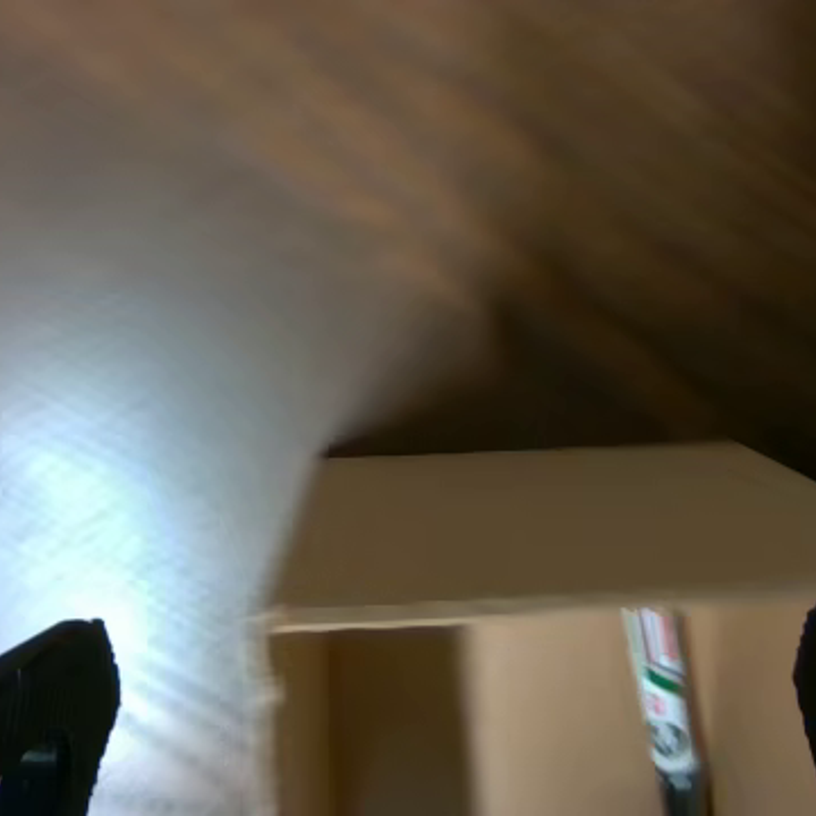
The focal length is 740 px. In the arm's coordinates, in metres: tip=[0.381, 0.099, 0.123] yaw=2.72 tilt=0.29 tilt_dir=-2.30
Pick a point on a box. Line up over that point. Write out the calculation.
Box: pixel (470, 563)
Where the gripper would land: (404, 514)
Gap right in the picture: about 0.012 m
Gap up in the picture: about -0.003 m
Picture right, in the arm's axes = (cos(yaw), sin(yaw)) = (cos(2.72), sin(2.72)) = (-0.912, 0.409)
Picture up, in the arm's axes = (-sin(yaw), cos(yaw)) = (-0.409, -0.912)
Move = gap right * picture right + gap up * picture up = 0.012 * (-0.912, 0.409) + (-0.003) * (-0.409, -0.912) = (-0.010, 0.008) m
Goal = tip + move = (0.381, 0.099) + (-0.010, 0.008) = (0.371, 0.107) m
Distance to move = sqrt((-0.010)^2 + 0.008^2) = 0.013 m
Lined up before the move (within 0.02 m)? 0.013 < 0.02, so yes
